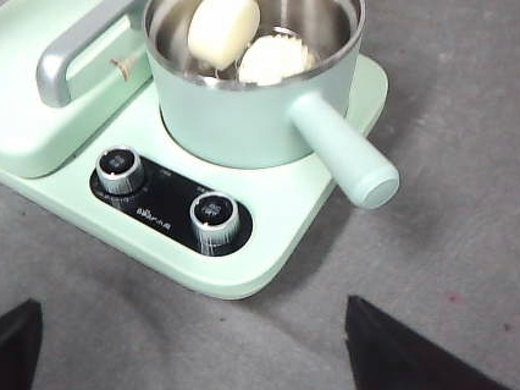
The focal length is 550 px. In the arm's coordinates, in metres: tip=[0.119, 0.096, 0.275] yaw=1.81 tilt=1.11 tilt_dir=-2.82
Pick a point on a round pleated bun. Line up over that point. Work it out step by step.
Round pleated bun: pixel (275, 60)
Spot straight below the gripper: below the image
Error right in the image ≈ 0.040 m
Error up in the image ≈ 0.285 m
Image right, in the arm's axes = (cos(yaw), sin(yaw)) = (cos(1.81), sin(1.81)) = (-0.237, 0.972)
Image up, in the arm's axes = (-sin(yaw), cos(yaw)) = (-0.972, -0.237)
Move = error right × image right + error up × image up = 0.040 × (-0.237, 0.972) + 0.285 × (-0.972, -0.237) = (-0.286, -0.029) m
Target = tip + move = (0.119, 0.096) + (-0.286, -0.029) = (-0.167, 0.067) m
Length of the move = √((-0.286)² + (-0.029)²) = 0.287 m
Lined up to begin with (within 0.02 m)? 0.287 ≥ 0.02, so no
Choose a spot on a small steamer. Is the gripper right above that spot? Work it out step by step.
Small steamer: pixel (250, 119)
Spot straight below the gripper: below the image
Error right in the image ≈ 0.017 m
Error up in the image ≈ 0.217 m
Image right, in the arm's axes = (cos(yaw), sin(yaw)) = (cos(1.81), sin(1.81)) = (-0.237, 0.972)
Image up, in the arm's axes = (-sin(yaw), cos(yaw)) = (-0.972, -0.237)
Move = error right × image right + error up × image up = 0.017 × (-0.237, 0.972) + 0.217 × (-0.972, -0.237) = (-0.215, -0.035) m
Target = tip + move = (0.119, 0.096) + (-0.215, -0.035) = (-0.096, 0.061) m
Length of the move = √((-0.215)² + (-0.035)²) = 0.218 m
Lined up (within 0.02 m)? 0.218 ≥ 0.02, so no
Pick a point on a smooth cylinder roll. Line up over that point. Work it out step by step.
Smooth cylinder roll: pixel (222, 27)
Spot straight below the gripper: below the image
Error right in the image ≈ 0.004 m
Error up in the image ≈ 0.306 m
Image right, in the arm's axes = (cos(yaw), sin(yaw)) = (cos(1.81), sin(1.81)) = (-0.237, 0.972)
Image up, in the arm's axes = (-sin(yaw), cos(yaw)) = (-0.972, -0.237)
Move = error right × image right + error up × image up = 0.004 × (-0.237, 0.972) + 0.306 × (-0.972, -0.237) = (-0.298, -0.069) m
Target = tip + move = (0.119, 0.096) + (-0.298, -0.069) = (-0.179, 0.027) m
Length of the move = √((-0.298)² + (-0.069)²) = 0.306 m
Lined up to begin with (within 0.02 m)? 0.306 ≥ 0.02, so no
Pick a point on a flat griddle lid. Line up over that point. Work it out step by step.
Flat griddle lid: pixel (0, 88)
Spot straight below the gripper: below the image
Error right in the image ≈ -0.179 m
Error up in the image ≈ 0.292 m
Image right, in the arm's axes = (cos(yaw), sin(yaw)) = (cos(1.81), sin(1.81)) = (-0.237, 0.972)
Image up, in the arm's axes = (-sin(yaw), cos(yaw)) = (-0.972, -0.237)
Move = error right × image right + error up × image up = -0.179 × (-0.237, 0.972) + 0.292 × (-0.972, -0.237) = (-0.241, -0.243) m
Target = tip + move = (0.119, 0.096) + (-0.241, -0.243) = (-0.122, -0.147) m
Length of the move = √((-0.241)² + (-0.243)²) = 0.342 m
Lined up to begin with (within 0.02 m)? 0.342 ≥ 0.02, so no
